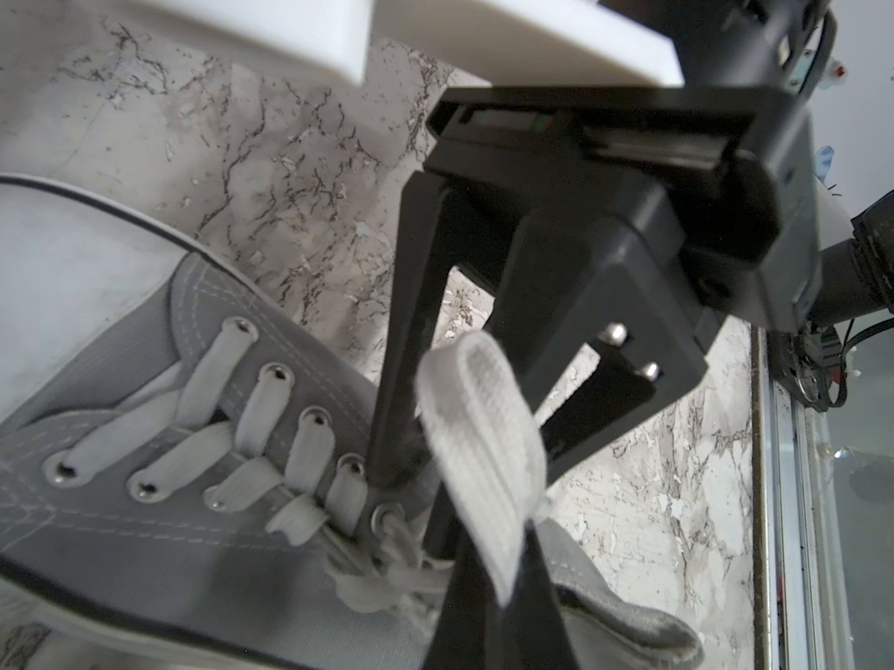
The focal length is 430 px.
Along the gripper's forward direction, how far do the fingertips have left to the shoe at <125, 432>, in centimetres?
1.4 cm

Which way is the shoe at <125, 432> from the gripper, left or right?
left

